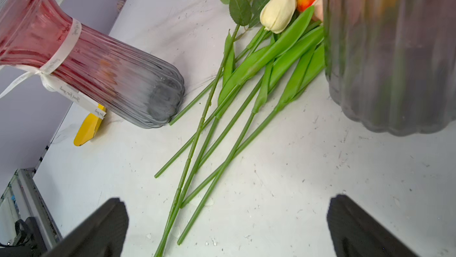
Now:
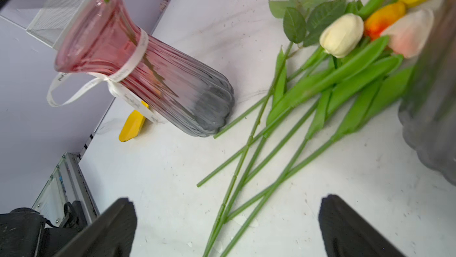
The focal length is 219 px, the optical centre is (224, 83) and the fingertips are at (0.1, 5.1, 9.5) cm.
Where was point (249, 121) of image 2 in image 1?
[201, 104]
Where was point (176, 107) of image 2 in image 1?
[122, 99]
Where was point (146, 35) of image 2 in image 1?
[80, 24]
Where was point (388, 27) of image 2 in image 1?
[315, 0]
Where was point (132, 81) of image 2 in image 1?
[68, 73]
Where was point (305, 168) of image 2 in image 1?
[253, 141]
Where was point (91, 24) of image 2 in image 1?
[7, 10]
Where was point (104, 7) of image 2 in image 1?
out of view
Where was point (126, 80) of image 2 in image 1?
[61, 72]
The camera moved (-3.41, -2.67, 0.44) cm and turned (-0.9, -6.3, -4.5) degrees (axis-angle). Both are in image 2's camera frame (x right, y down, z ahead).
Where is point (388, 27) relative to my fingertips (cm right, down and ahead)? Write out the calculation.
Same point in image 1: (315, 0)
Lens distortion: small
With the camera's turn undone = (315, 0) rotated by (0.9, 6.3, 4.5) degrees = (352, 0)
Shift in x = 352 - 388 = -36 px
Pixels from centre = 352 - 224 = 128 px
Depth = (focal length * move right - pixels from centre * move ahead) / shift = (219 * (-3.41) - 128 * 0.44) / (-36) = (-746.79 - 56.32) / (-36) = -803.11 / (-36) = 22.3 cm
Right of the camera: about 16.7 cm
Down from the camera: about -5.3 cm
Offset = (right, down, depth) - fingertips = (16.7, -5.3, 22.3) - (0.1, 5.1, 9.5) = (16.6, -10.4, 12.8) cm
Between the fingers? no
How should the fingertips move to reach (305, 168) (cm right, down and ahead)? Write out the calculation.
Same point in image 1: (253, 141)
Lens distortion: small
With the camera's turn undone = (253, 141) rotated by (0.9, 6.3, 4.5) degrees = (273, 142)
Shift in x = 273 - 305 = -32 px
Pixels from centre = 273 - 224 = 49 px
Depth = (focal length * move right - pixels from centre * move ahead) / shift = (219 * (-3.41) - 49 * 0.44) / (-32) = (-746.79 - 21.56) / (-32) = -768.35 / (-32) = 24.0 cm
Right of the camera: about 8.8 cm
Down from the camera: about 8.7 cm
Offset = (right, down, depth) - fingertips = (8.8, 8.7, 24.0) - (0.1, 5.1, 9.5) = (8.7, 3.6, 14.5) cm
Between the fingers? no
